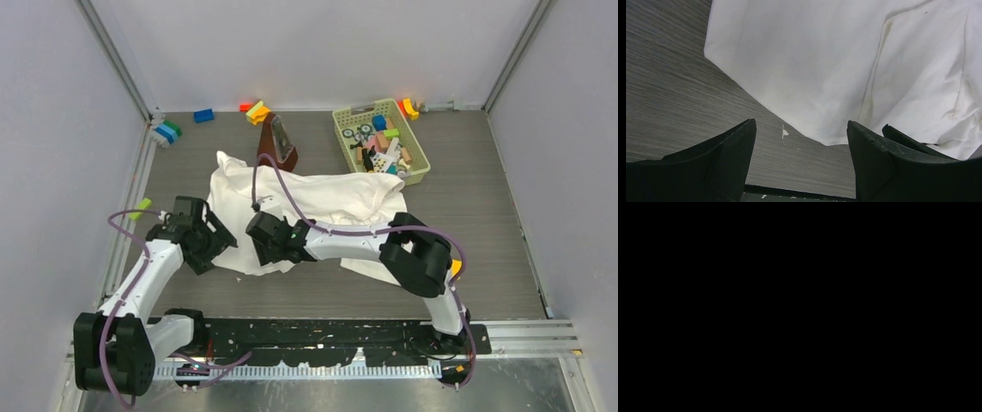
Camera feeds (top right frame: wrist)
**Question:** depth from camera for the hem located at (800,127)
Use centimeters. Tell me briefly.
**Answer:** Seen from the camera, the hem located at (800,127) lies at a depth of 22.2 centimeters.

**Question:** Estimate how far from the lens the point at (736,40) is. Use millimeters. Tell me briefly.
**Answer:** In camera coordinates, the point at (736,40) has a depth of 147 millimeters.

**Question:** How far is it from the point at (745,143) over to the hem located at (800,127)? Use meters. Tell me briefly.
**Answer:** The Euclidean distance from the point at (745,143) to the hem located at (800,127) measures 0.105 meters.

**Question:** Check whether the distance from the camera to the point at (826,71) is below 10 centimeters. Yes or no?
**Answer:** No.

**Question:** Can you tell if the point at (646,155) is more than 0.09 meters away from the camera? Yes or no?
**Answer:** Yes.

